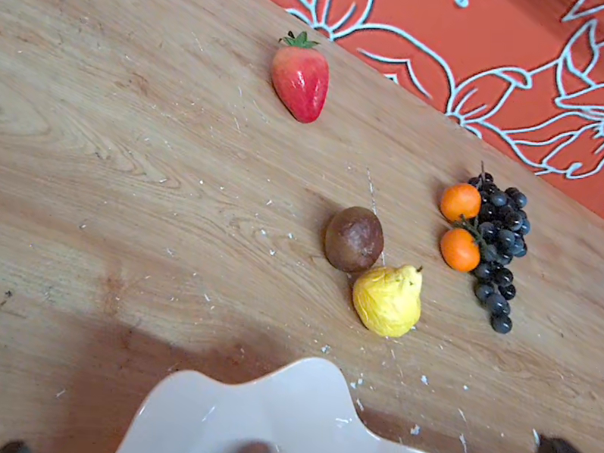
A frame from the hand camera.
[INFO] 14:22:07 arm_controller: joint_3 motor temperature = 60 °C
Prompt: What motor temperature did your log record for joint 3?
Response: The log recorded a motor temperature of 60 °C for joint 3.

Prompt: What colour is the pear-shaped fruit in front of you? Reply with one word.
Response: Yellow

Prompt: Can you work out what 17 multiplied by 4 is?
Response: 17 multiplied by 4 is 68.

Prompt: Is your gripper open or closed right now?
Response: It looks open.

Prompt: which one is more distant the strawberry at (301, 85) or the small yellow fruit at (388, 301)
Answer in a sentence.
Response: Comparing the strawberry at (301, 85) with the small yellow fruit at (388, 301), the object at greater depth is the strawberry.

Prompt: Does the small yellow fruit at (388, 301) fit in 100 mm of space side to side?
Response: Yep.

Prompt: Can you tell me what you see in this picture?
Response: Several pieces of fruit, including a strawberry, dark grapes and two small orange fruits, lie on a wooden surface near a white wavy-edged dish, with a red floral pattern in the corner.

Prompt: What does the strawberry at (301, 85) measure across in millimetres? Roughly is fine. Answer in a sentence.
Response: The real width of the strawberry at (301, 85) is roughly 60 mm.

